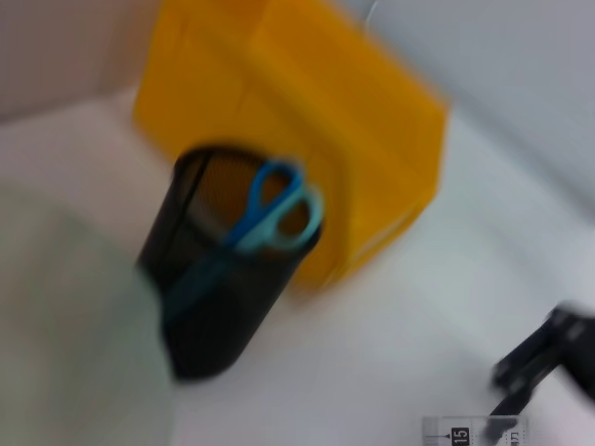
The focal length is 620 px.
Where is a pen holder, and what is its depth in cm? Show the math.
Pixel: (206, 339)
Opposite edges: (154, 223), (273, 303)
Size in the image = √((273 - 154)² + (303 - 223)²) = 143 px
True size ≈ 7.6 cm
Distance from the camera = focal length · true size / size in the image = 620 · 7.6 / 143 = 33.0 cm
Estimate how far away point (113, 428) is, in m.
0.27
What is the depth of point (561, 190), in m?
0.76
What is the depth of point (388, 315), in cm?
46.0
